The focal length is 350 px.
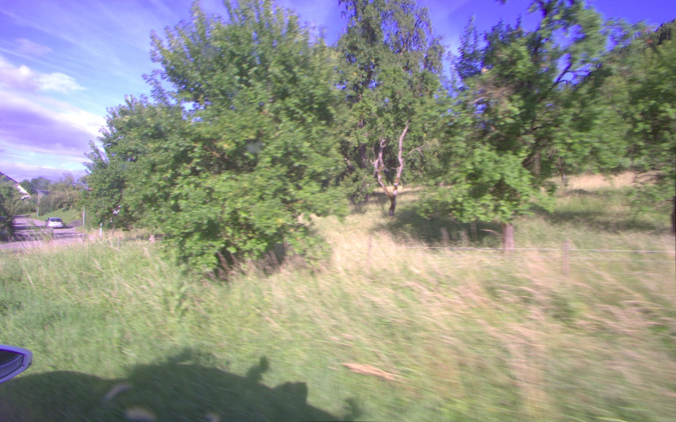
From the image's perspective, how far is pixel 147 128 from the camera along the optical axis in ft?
21.4

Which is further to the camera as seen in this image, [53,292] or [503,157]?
[503,157]

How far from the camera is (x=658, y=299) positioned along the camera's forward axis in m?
4.87

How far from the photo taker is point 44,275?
7.37 m

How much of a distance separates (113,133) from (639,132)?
22.8 m

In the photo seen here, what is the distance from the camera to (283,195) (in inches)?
287

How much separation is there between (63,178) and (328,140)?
8849 cm

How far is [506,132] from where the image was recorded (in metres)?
10.2

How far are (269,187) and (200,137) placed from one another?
2373 mm

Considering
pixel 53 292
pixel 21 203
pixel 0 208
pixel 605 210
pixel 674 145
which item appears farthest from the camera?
pixel 21 203

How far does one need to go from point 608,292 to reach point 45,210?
93.6m

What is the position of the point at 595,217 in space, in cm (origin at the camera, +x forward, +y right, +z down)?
(1521, 1130, -1)

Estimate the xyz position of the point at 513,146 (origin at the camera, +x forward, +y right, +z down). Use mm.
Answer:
(9693, 4920, -1921)

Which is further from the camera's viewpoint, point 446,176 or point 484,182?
point 446,176

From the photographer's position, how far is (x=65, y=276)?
7.27m

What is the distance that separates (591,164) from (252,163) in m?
8.42

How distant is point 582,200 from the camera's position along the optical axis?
18433mm

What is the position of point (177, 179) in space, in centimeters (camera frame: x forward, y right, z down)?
(692, -323, -73)

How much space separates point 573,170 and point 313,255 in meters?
8.96

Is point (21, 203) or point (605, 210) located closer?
point (605, 210)

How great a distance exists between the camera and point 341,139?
28.4ft

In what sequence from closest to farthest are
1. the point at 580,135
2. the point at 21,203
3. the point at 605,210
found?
the point at 580,135 → the point at 605,210 → the point at 21,203

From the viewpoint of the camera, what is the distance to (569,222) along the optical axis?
14129 mm
